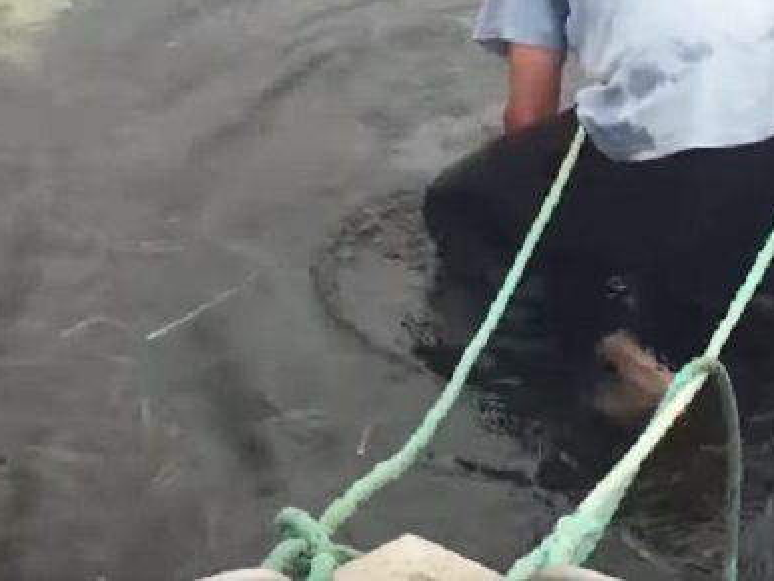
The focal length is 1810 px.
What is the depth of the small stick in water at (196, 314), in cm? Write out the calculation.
Edges: (143, 341), (249, 282)
True span ≈ 32.2 cm
Span in pixels = √((249 - 143)² + (341 - 282)²) = 121 px
Depth = focal length · true span / span in pixels = 1810 · 32.2 / 121 = 481.7 cm
